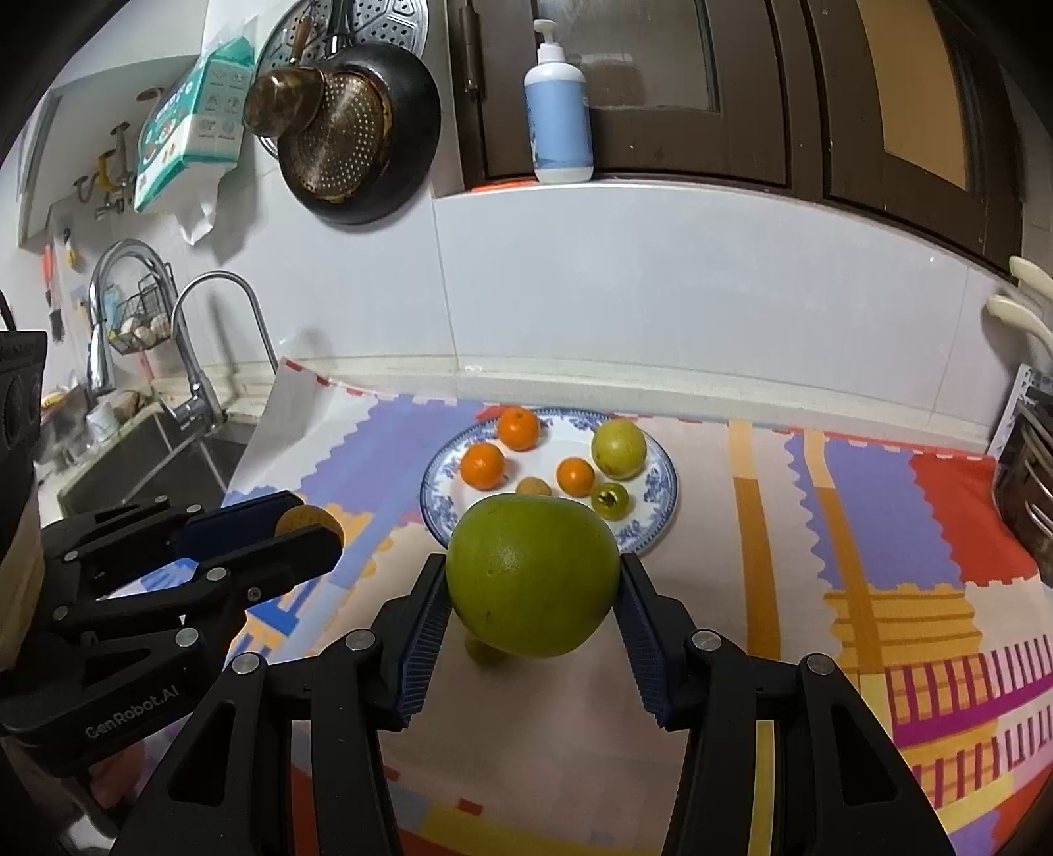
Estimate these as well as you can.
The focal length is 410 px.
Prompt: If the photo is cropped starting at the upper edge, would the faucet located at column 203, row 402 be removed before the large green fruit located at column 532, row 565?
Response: yes

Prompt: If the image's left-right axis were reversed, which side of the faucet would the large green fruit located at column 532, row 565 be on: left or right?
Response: left

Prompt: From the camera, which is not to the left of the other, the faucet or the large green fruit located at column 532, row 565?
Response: the large green fruit

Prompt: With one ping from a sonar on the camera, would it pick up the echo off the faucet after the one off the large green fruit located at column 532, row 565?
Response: yes

